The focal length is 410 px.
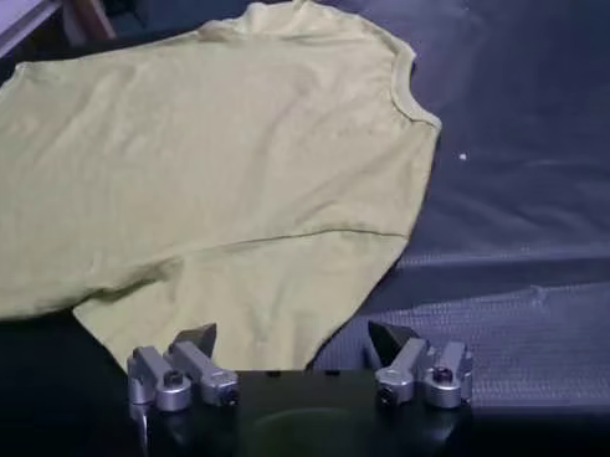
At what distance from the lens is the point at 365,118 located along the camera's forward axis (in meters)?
0.386

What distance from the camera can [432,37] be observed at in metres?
0.470

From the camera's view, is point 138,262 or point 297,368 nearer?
point 297,368

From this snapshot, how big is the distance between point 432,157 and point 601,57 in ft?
0.674

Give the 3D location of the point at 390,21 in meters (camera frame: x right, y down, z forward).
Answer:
(0.104, -0.253, 0.512)

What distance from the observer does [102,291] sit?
289mm

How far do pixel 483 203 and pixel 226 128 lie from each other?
0.802 feet

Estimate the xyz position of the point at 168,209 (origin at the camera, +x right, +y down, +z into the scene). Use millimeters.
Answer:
(-116, -16, 339)

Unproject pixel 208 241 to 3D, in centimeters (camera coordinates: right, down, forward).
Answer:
(-7.4, 1.0, 30.8)

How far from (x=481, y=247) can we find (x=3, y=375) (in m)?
0.333

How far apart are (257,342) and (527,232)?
0.630ft

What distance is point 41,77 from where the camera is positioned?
0.566 meters

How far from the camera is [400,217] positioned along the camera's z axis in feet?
0.981

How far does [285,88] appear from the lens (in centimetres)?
43.8

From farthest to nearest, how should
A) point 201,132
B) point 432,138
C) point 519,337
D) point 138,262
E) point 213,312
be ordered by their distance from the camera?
point 201,132 > point 432,138 > point 138,262 > point 213,312 > point 519,337

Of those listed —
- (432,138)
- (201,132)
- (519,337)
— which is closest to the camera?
(519,337)

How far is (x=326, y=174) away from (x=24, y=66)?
55.5 cm

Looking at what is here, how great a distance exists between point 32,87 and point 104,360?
48.1 cm

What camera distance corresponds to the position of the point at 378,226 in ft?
0.973

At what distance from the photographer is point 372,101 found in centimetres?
40.3

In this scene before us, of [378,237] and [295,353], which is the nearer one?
[295,353]

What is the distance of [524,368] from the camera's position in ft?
0.738
